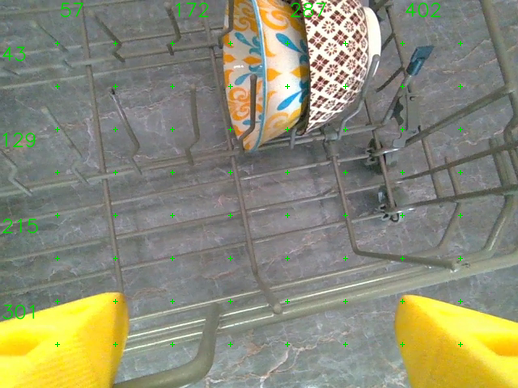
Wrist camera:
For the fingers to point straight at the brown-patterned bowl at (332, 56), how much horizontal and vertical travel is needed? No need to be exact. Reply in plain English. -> Slide 0.04 metres to the right and 0.06 metres up.
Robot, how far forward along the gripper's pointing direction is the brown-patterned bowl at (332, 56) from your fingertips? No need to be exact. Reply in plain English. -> Approx. 0.14 metres.
